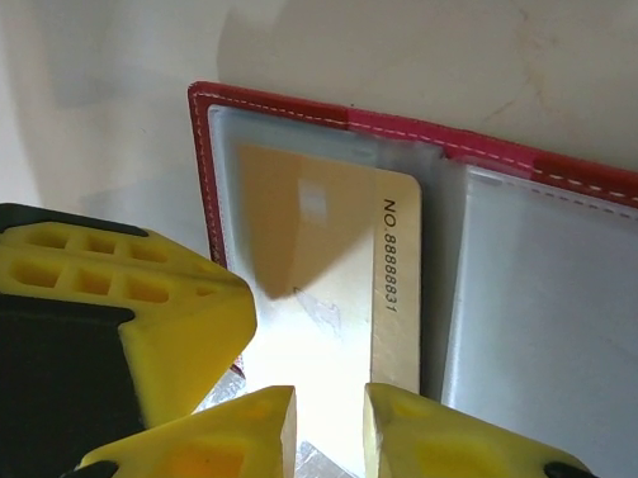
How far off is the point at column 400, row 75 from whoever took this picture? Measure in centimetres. about 9.6 cm
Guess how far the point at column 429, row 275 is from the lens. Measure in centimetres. about 10.4 cm
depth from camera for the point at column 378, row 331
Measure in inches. about 4.7 in
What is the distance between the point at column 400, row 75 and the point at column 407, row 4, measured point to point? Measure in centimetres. about 1.3 cm
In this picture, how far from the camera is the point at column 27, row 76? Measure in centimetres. about 27.1 cm
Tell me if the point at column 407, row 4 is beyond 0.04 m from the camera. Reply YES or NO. YES
